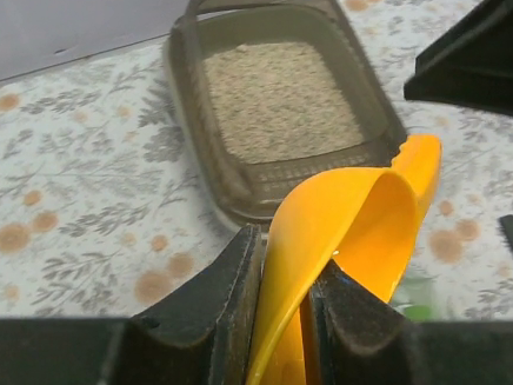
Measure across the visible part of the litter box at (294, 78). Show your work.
Real span ≈ 26.7 cm
Edges: (185, 136), (359, 45)
Apparent span = √((359 − 185)² + (136 − 45)²) = 196 px
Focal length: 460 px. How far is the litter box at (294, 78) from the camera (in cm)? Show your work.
Distance = focal length × real span ÷ apparent span = 460 × 26.7 ÷ 196 = 62.7 cm
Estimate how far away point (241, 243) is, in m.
0.126
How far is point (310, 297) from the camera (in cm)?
9.6
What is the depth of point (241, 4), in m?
0.643
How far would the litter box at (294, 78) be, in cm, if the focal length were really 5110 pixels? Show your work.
Distance = focal length × real span ÷ apparent span = 5110 × 26.7 ÷ 196 = 696.1 cm
